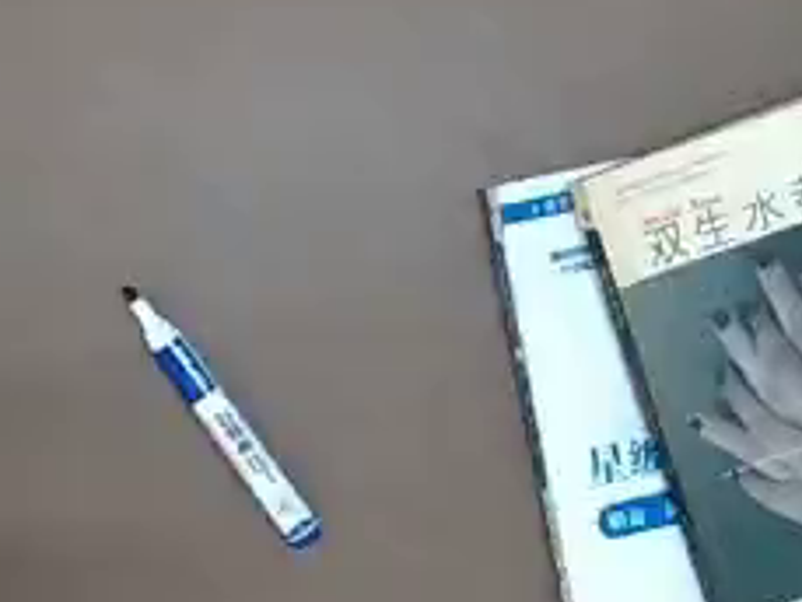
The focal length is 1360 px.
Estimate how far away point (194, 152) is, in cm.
59.0
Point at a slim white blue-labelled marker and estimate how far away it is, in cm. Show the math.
Pixel: (232, 428)
Opposite edges: (125, 287), (313, 545)
Size in the image = √((313 − 125)² + (545 − 287)²) = 319 px
True size ≈ 13.8 cm
Depth = focal length × true size / size in the image = 1360 × 13.8 / 319 = 58.8 cm
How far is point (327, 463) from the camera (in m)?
0.60
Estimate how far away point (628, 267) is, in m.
0.58
